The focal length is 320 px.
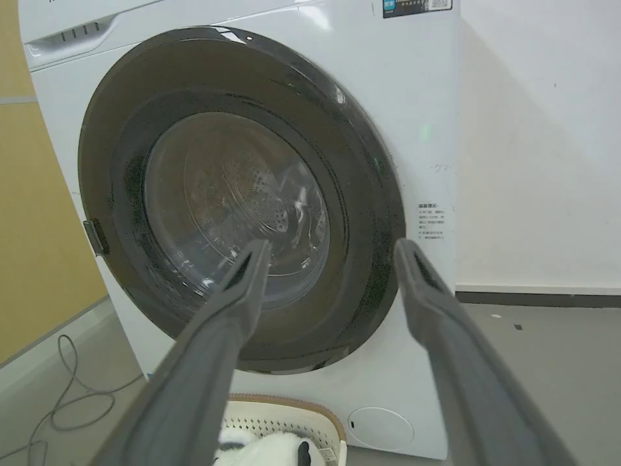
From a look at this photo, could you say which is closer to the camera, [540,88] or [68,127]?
[68,127]

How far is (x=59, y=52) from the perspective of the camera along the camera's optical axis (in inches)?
17.59

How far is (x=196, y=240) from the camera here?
21.83 inches

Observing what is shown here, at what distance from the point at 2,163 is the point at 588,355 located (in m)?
1.59

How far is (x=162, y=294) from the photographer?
53.3cm

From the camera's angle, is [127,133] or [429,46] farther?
[127,133]

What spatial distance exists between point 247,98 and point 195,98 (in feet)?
0.23

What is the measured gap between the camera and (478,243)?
0.84 meters

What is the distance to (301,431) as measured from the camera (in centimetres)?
53.7

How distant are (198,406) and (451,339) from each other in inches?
2.25

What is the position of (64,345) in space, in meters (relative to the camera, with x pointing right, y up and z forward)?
(-0.816, -0.373, 1.064)

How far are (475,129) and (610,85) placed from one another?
0.29 metres

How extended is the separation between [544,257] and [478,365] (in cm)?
94.8

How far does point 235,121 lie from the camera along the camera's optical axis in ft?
1.36

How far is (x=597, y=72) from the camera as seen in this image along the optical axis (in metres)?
0.63

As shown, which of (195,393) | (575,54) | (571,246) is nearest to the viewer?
(195,393)

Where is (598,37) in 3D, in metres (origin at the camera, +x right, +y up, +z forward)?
(0.606, 0.412, 0.606)

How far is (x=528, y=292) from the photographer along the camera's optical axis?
851 mm

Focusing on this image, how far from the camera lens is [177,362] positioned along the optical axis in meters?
0.07

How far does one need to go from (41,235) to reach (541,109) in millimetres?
1411

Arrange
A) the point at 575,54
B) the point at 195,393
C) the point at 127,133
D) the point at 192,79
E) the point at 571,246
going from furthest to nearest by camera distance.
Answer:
the point at 571,246, the point at 575,54, the point at 127,133, the point at 192,79, the point at 195,393

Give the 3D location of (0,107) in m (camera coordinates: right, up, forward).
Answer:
(-0.841, 0.342, 0.856)
